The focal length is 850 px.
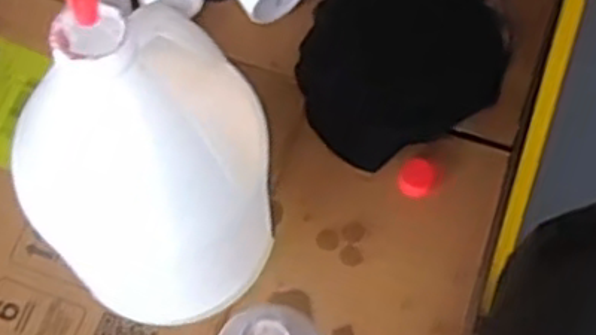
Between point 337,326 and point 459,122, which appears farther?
point 459,122

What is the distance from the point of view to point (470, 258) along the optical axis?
646 millimetres

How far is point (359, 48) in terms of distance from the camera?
690mm

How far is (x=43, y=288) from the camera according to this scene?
63.1 cm

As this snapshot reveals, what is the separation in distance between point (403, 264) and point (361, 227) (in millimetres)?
42

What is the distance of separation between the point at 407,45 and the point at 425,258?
17.5cm

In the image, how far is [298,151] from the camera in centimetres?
67.3

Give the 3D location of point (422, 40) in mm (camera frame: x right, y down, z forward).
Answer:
(101, -103, 693)

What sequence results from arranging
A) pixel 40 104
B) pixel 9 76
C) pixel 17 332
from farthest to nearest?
pixel 9 76, pixel 17 332, pixel 40 104

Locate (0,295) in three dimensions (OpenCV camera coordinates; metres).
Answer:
(-0.221, 0.095, 0.626)

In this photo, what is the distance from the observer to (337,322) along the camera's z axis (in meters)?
0.628

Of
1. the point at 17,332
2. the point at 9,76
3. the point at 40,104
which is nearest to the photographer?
the point at 40,104

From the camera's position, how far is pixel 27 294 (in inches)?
24.71

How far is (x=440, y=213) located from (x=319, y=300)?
115mm

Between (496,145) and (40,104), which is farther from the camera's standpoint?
(496,145)

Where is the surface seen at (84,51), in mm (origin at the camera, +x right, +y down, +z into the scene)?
(-97, -53, 383)

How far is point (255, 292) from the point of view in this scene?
0.635 m

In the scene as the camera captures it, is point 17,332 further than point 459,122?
No

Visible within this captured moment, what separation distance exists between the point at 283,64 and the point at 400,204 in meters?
0.147

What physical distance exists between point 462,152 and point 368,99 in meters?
0.086

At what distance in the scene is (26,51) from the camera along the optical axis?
685 millimetres

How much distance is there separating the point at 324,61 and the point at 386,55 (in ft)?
0.170

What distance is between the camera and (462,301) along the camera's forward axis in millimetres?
634
